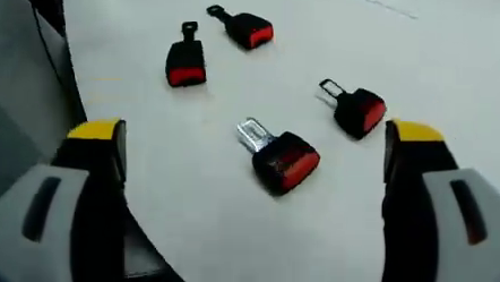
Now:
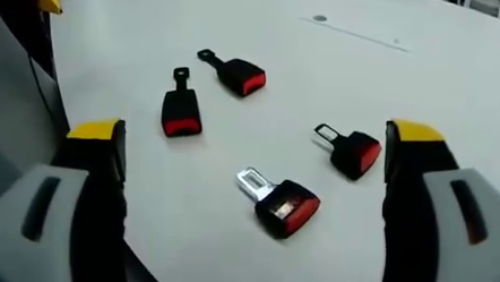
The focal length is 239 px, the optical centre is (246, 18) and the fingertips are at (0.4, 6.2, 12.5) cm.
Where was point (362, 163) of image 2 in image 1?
[366, 122]
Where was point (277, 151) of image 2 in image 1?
[280, 104]
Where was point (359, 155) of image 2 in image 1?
[363, 113]
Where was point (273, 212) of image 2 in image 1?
[271, 165]
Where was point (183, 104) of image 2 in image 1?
[189, 55]
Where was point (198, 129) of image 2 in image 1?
[203, 78]
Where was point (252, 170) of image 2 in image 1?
[253, 121]
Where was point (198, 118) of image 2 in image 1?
[203, 67]
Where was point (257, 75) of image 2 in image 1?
[264, 28]
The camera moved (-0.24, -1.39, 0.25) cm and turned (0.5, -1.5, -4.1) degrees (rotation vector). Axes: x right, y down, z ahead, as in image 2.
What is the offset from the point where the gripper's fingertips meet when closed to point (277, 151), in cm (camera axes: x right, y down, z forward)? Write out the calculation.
In image 1: (280, 104)
Lens distortion: too large to triangulate
Depth by eye ≈ 24.9 cm
Right of the camera ≈ 3.7 cm
Down from the camera ≈ 15.7 cm
Offset = (right, down, depth) - fingertips = (3.7, 15.7, 24.9) - (0.4, 6.2, 12.5) = (3.3, 9.5, 12.4) cm
Between the fingers? no
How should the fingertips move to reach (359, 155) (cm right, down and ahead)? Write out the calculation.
In image 1: (363, 113)
Lens distortion: too large to triangulate
Depth by eye ≈ 20.0 cm
Right of the camera ≈ 11.8 cm
Down from the camera ≈ 14.4 cm
Offset = (right, down, depth) - fingertips = (11.8, 14.4, 20.0) - (0.4, 6.2, 12.5) = (11.4, 8.2, 7.5) cm
Between the fingers? no
